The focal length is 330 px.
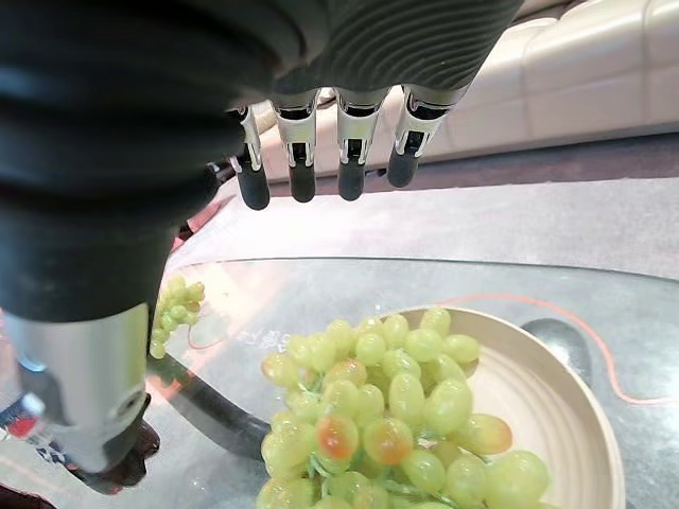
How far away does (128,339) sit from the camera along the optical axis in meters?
0.103

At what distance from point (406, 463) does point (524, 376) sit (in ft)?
0.455

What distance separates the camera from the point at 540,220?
888 millimetres

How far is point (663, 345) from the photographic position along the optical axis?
23.7 centimetres

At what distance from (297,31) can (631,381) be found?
30.0 centimetres

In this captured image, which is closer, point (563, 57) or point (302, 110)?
point (302, 110)

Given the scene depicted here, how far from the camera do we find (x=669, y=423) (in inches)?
7.97

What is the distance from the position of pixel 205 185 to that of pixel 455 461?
0.148 metres

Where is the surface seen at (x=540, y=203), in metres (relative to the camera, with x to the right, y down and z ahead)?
(0.600, -0.190, 0.938)

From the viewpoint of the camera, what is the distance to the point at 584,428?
18.6 cm

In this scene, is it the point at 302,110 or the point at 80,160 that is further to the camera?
the point at 302,110

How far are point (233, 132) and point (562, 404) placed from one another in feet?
0.779

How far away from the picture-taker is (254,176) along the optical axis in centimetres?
17.4

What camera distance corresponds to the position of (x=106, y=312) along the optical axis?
0.091m

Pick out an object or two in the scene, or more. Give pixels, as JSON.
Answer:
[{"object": "plate", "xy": [552, 425]}]

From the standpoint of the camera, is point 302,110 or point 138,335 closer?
point 138,335

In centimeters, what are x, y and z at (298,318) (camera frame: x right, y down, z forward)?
(-3.6, 6.6, 46.2)

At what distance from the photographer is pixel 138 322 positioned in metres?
0.103
